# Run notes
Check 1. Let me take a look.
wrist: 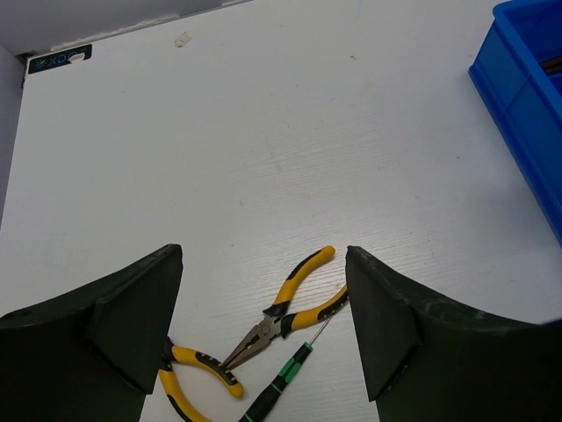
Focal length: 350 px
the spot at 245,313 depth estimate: 0.36m.
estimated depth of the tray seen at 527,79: 0.34m.
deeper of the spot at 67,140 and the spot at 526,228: The spot at 67,140.
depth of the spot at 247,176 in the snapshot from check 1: 0.42m.
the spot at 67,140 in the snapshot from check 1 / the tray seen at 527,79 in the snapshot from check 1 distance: 0.57m.
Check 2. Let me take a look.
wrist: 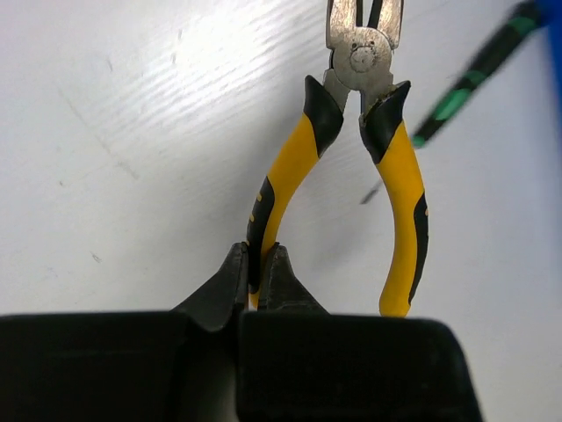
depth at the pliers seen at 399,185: 0.12m.
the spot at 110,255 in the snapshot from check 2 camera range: 0.23m.
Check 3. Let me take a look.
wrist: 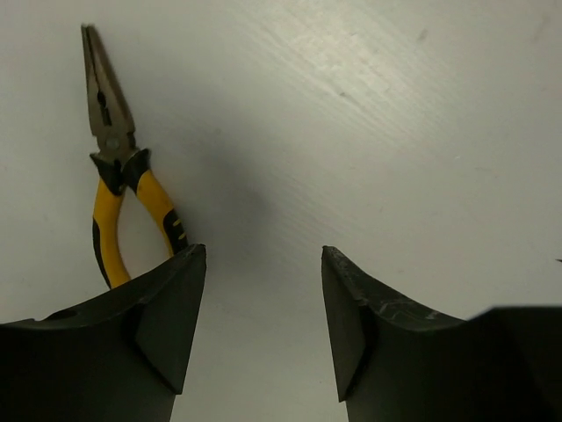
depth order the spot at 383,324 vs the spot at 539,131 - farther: The spot at 539,131.
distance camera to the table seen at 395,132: 0.20m.
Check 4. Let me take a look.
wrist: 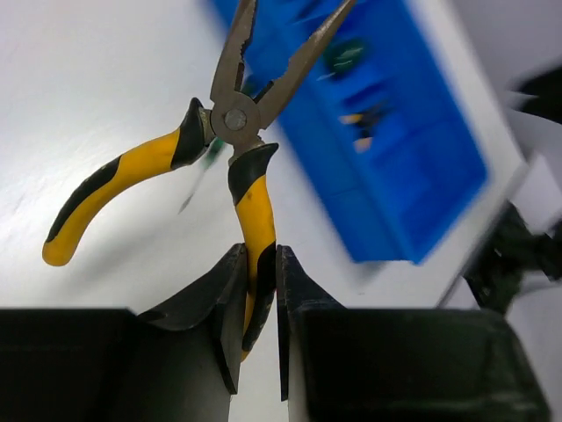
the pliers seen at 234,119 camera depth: 0.13m.
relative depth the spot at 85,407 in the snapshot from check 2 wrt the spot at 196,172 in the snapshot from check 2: -0.19m.
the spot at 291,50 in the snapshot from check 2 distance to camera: 0.20m.
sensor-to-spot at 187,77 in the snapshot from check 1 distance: 0.51m.
